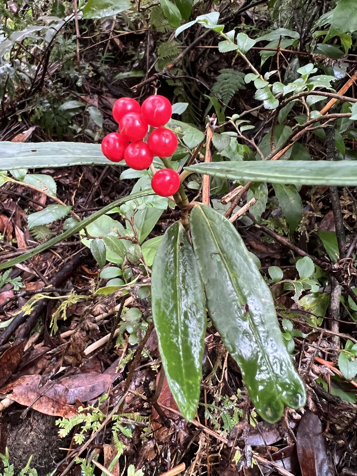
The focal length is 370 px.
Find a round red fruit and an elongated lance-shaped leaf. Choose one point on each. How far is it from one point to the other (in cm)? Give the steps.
Round red fruit: at (156, 110), depth ≈ 10.6 cm
Elongated lance-shaped leaf: at (245, 313), depth ≈ 11.9 cm
Offset in the image plane ≈ 6.8 cm
Depth offset = 11.9 - 10.6 = 1.3 cm
Total distance = sqrt(offset in the image plane^2 + depth offset^2) = sqrt(6.8^2 + 1.3^2) = 6.9 cm
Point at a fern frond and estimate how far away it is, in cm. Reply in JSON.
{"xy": [228, 84], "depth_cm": 24.9}
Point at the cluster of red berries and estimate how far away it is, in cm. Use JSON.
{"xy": [135, 135], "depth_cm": 10.7}
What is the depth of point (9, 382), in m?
0.19
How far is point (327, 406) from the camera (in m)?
0.16
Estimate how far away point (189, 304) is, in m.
0.12
